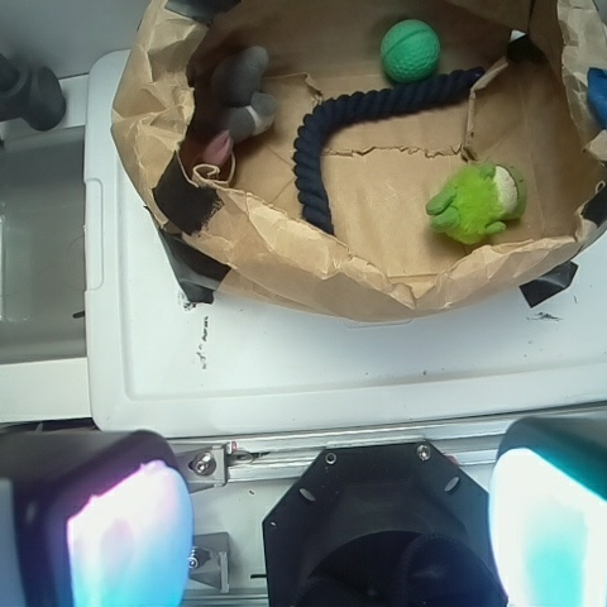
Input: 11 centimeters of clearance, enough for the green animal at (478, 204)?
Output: yes
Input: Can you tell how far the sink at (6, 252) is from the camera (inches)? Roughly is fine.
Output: I'd estimate 13 inches.
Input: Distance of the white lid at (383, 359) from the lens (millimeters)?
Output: 283 millimeters.
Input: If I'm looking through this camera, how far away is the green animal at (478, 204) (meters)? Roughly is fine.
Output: About 0.25 meters from the camera.
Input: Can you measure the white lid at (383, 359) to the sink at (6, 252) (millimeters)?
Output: I get 319 millimeters.
